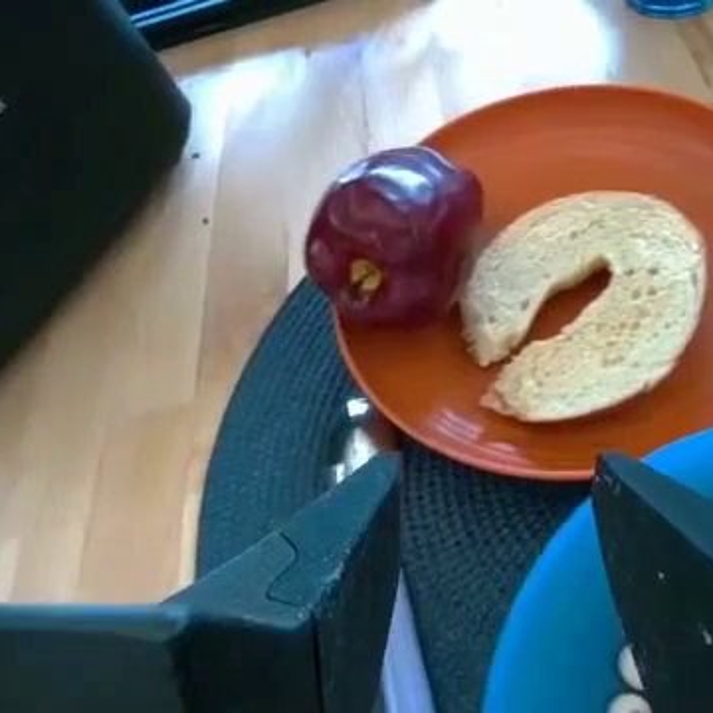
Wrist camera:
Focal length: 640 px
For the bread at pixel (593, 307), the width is 3.8 in.
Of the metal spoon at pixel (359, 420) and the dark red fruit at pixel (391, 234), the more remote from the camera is the metal spoon.
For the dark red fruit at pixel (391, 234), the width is 2.4 in.
